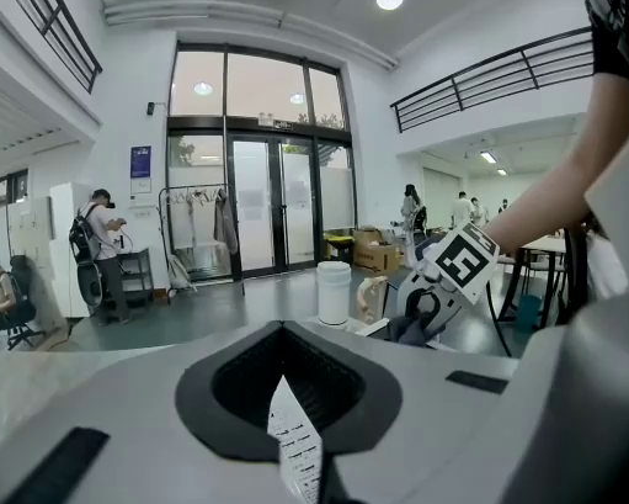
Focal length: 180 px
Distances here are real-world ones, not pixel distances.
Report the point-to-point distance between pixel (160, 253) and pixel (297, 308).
1.91 m.
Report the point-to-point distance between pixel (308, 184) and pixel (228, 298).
2.33 m.
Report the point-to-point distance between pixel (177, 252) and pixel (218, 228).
0.76 m.
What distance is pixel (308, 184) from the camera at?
3.23 m.
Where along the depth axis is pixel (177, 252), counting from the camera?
2.30 m.
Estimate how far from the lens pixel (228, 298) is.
2.22 m.
